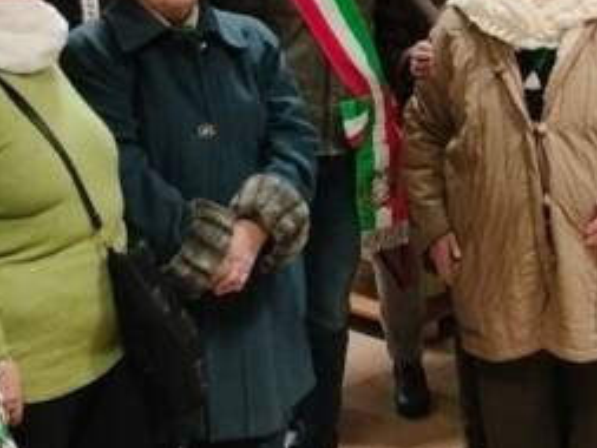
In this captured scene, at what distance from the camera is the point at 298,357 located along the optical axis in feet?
8.50

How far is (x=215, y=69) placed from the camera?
243 centimetres

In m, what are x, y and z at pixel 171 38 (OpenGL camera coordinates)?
(-0.20, 0.30, -2.39)

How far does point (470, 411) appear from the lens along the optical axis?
9.84 feet

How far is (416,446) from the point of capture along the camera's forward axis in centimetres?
351

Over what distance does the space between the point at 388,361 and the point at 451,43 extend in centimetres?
179

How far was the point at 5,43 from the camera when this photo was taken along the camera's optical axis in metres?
1.96

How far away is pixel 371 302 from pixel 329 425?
159 centimetres

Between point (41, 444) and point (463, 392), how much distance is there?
1.10 meters

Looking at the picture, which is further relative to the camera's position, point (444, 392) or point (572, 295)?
point (444, 392)

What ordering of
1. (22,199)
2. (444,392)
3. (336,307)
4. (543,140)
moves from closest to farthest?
(22,199), (543,140), (336,307), (444,392)

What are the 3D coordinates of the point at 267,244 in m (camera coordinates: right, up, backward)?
(-0.05, -0.03, -2.43)

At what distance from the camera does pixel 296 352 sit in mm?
2584

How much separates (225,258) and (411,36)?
2.66ft

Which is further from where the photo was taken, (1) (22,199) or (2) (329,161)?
(2) (329,161)

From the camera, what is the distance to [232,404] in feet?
8.15

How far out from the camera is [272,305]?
2.52m

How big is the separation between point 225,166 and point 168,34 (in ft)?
0.77

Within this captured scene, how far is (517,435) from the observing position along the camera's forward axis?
2.60 metres

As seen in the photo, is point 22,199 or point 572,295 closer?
point 22,199

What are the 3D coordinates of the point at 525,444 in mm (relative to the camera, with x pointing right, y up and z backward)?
(400, -390, -2608)

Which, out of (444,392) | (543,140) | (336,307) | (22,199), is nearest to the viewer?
(22,199)

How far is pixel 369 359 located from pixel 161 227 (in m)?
1.96
